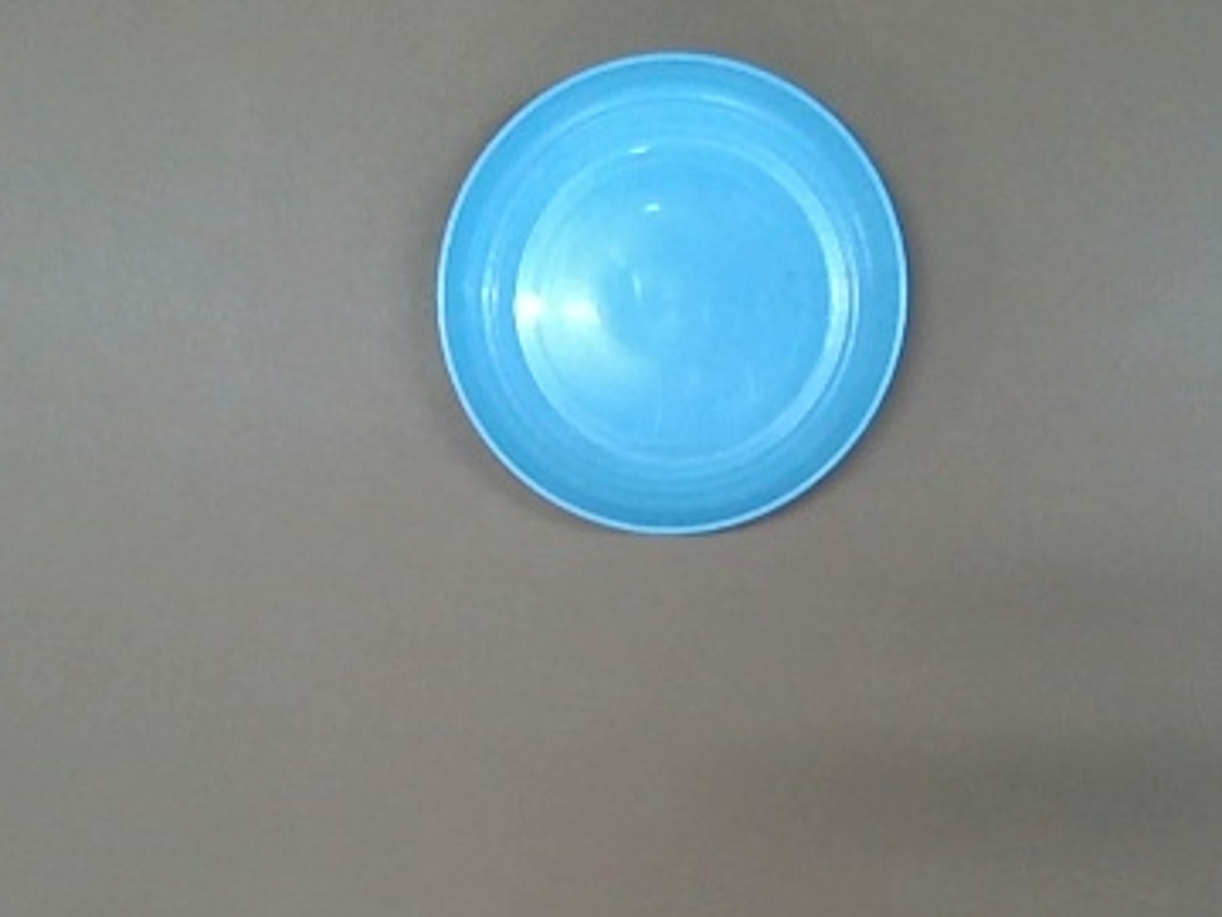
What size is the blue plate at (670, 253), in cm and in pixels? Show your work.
Physical size ≈ 19.8 cm
Edges: (673, 56), (673, 531)
Size in the image = 531 − 56 = 475 px
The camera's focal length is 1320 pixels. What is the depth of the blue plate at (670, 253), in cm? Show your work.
Distance from the camera = focal length × physical size / size in the image = 1320 × 19.8 / 475 = 55.0 cm
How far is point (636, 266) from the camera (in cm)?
57.7
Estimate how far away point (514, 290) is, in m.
0.58
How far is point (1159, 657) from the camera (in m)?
0.60
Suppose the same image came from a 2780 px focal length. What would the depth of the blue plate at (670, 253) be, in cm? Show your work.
Distance from the camera = focal length × physical size / size in the image = 2780 × 19.8 / 475 = 115.9 cm
